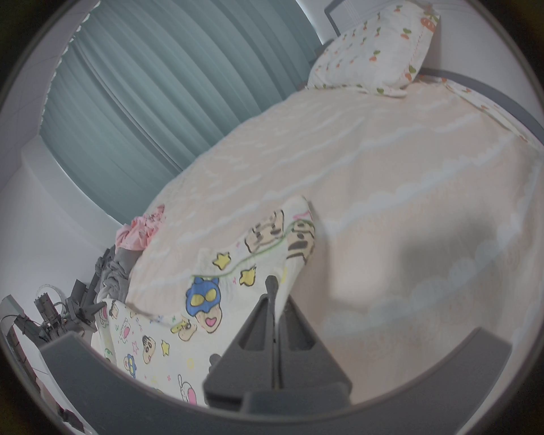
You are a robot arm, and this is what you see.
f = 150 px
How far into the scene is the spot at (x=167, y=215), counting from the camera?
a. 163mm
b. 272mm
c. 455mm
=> c
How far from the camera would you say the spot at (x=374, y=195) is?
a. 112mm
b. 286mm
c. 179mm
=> a
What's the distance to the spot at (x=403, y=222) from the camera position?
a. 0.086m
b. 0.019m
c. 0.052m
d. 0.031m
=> a
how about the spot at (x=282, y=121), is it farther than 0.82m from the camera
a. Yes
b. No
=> b
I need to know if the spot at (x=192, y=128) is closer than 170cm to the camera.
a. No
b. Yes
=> b
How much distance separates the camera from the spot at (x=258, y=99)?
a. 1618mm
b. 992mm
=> b
